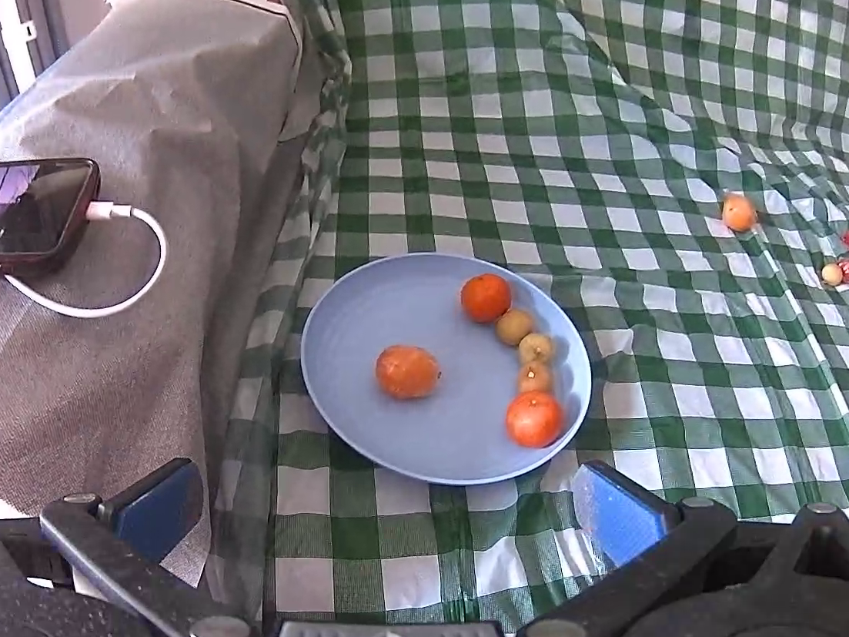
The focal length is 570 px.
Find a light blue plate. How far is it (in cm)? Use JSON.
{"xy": [449, 436], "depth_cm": 35.8}
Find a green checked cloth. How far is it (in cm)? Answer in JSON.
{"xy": [577, 29], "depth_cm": 56.3}
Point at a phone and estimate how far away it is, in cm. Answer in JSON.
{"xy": [13, 216], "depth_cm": 23.0}
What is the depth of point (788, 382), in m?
0.407
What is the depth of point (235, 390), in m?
0.345
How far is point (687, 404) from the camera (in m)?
0.390
